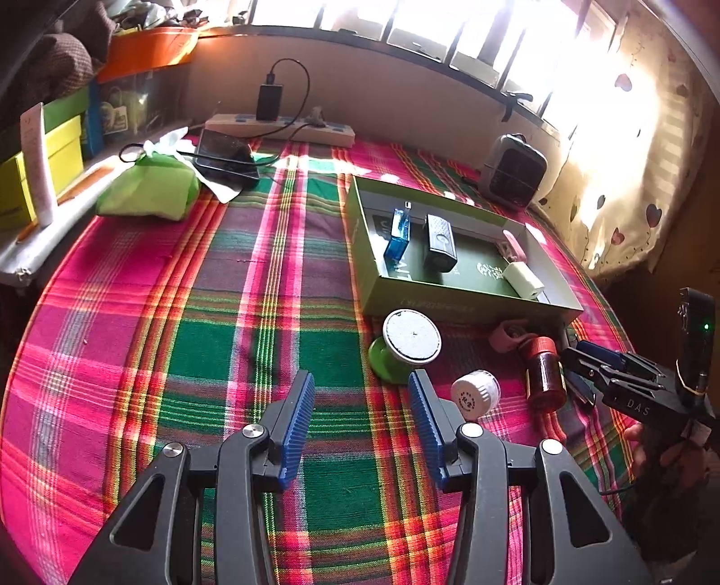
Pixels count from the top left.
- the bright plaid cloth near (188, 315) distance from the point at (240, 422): 7.5 centimeters
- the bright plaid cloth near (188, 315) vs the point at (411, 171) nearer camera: the bright plaid cloth near (188, 315)
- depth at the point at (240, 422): 12.1 centimeters
